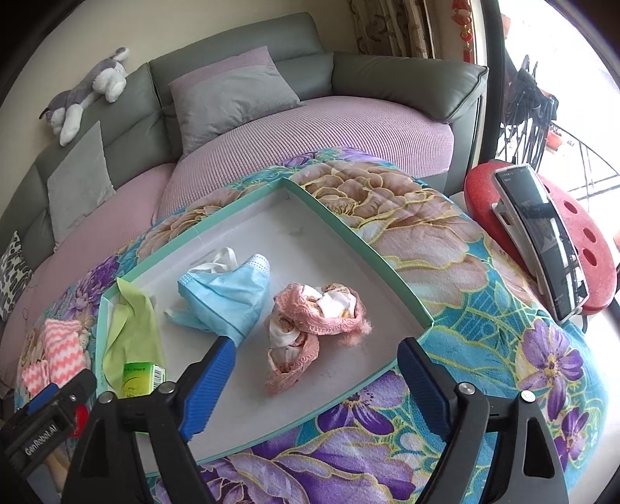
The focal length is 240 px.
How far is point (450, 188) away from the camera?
691 mm

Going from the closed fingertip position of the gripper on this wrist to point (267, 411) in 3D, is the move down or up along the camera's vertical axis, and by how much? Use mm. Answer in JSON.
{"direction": "down", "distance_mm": 60}

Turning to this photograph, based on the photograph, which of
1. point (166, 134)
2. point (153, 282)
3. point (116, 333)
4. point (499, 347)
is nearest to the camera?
point (499, 347)

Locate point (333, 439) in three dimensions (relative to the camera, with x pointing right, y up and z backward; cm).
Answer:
(1.3, -10.9, -12.9)

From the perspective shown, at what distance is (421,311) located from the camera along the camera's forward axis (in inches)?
5.45

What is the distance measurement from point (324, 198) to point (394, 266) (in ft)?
0.43

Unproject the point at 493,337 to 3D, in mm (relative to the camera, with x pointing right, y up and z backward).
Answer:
(126, -44, -128)

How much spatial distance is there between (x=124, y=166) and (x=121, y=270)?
694 millimetres

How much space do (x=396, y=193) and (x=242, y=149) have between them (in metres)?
0.39

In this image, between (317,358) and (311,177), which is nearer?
(317,358)

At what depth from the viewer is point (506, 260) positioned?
0.559 ft

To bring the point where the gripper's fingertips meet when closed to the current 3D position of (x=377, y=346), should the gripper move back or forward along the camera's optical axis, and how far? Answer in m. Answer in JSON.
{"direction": "forward", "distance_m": 0.027}

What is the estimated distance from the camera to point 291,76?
0.72 meters

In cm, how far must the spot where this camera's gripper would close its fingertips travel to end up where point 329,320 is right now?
1.3

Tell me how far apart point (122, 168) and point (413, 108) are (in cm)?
105.5

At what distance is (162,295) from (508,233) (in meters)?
0.40

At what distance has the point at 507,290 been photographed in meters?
0.14

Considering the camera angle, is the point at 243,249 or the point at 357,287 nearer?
the point at 357,287

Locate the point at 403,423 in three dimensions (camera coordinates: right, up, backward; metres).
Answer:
(0.057, -0.096, -0.124)

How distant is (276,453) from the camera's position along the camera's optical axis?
12.8 cm

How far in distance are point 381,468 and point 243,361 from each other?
0.420ft

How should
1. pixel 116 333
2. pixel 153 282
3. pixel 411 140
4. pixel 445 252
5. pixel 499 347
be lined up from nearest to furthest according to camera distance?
pixel 499 347 < pixel 445 252 < pixel 116 333 < pixel 153 282 < pixel 411 140

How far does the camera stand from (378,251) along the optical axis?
199 millimetres

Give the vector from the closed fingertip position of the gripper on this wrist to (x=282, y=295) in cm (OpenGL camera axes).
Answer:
(-2.0, 2.4, -1.0)

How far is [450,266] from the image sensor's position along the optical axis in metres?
0.17

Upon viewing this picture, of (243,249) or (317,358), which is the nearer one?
(317,358)

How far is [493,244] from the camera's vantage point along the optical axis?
7.25 inches
